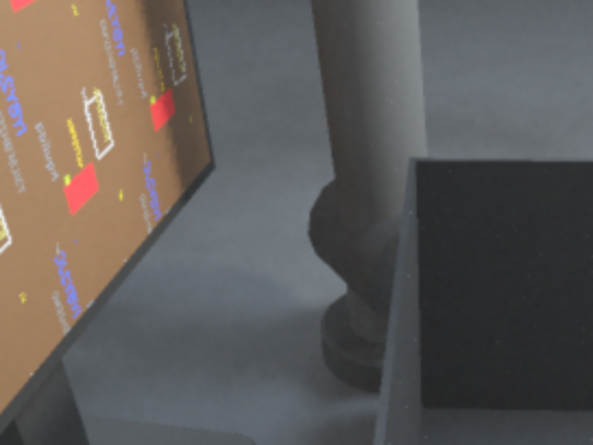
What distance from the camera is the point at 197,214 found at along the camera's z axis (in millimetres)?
1015

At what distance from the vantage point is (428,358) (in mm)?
673

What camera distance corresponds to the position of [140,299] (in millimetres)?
879

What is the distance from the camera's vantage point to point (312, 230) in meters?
0.734

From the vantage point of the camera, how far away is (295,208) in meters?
1.009

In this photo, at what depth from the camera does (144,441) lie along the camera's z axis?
2.268ft
